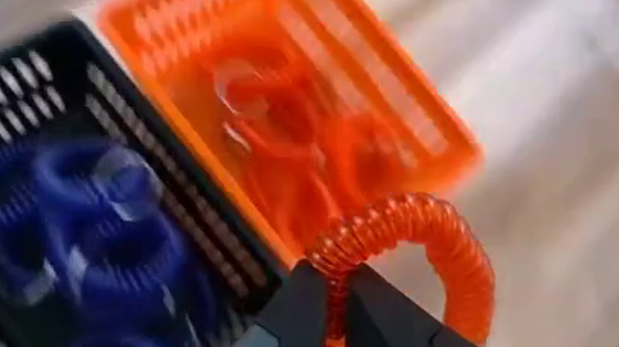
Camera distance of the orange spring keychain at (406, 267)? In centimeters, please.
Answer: The camera is 27.4 cm from the orange spring keychain at (406, 267).
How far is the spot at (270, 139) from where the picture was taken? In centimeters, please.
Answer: 24.9 cm from the camera.
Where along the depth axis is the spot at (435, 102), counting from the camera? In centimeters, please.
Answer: 24.2 cm.
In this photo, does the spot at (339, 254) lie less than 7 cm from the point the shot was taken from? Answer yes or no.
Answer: No.
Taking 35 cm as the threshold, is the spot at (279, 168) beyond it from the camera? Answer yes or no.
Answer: No.
